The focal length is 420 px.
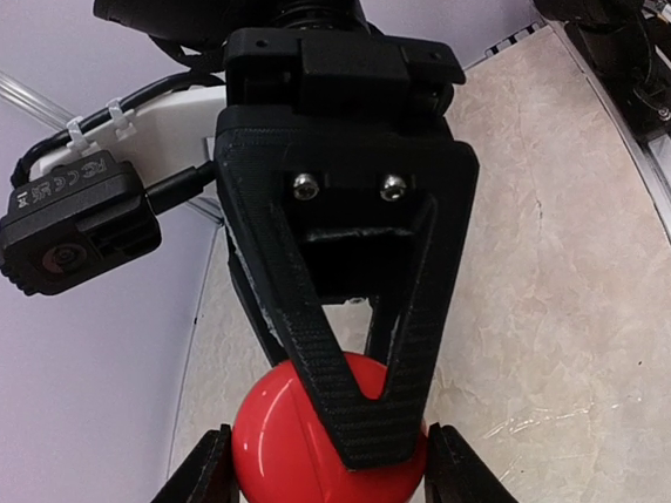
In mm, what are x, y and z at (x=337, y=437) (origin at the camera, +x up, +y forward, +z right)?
(-40, 83, 1)

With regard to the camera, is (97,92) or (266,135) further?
(97,92)

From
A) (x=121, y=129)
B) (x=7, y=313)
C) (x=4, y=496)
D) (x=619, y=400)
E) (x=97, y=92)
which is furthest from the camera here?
(x=97, y=92)

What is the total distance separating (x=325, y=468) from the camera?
0.269 feet

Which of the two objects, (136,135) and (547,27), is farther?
(547,27)

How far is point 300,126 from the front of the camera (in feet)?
0.321

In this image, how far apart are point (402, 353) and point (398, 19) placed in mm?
549

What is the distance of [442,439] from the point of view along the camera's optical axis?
0.084 metres

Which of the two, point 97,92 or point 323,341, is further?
point 97,92

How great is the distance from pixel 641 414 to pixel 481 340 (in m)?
0.149

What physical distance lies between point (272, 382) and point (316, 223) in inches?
1.59

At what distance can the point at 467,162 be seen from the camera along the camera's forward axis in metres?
0.104

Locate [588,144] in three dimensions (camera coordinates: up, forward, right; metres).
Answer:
(0.096, 0.323, 0.232)

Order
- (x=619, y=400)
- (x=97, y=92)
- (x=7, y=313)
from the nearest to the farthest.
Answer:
(x=619, y=400) → (x=7, y=313) → (x=97, y=92)

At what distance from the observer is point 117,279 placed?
2.218 ft

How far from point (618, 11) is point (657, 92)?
86 mm

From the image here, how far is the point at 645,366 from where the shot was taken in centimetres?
22.1

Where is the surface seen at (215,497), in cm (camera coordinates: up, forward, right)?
(-4.5, 6.4, -2.2)

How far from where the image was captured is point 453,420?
311 mm

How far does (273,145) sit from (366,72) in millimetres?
28

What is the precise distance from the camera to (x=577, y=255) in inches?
11.64

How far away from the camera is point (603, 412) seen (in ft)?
0.754
